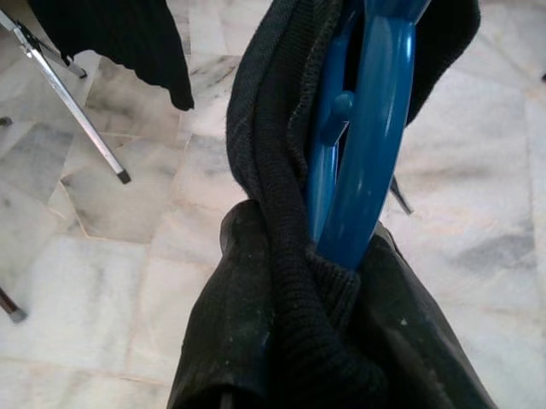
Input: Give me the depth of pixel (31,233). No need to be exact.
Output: 87 centimetres
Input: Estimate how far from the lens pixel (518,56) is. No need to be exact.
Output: 102 centimetres
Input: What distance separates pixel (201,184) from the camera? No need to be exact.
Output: 90 centimetres
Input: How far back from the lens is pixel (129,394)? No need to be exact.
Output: 72 centimetres
